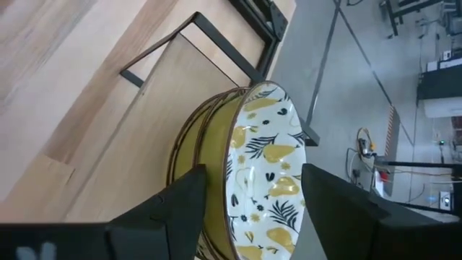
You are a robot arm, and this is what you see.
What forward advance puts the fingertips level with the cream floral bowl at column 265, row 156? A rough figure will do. 3 inches
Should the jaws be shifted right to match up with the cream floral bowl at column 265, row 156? yep
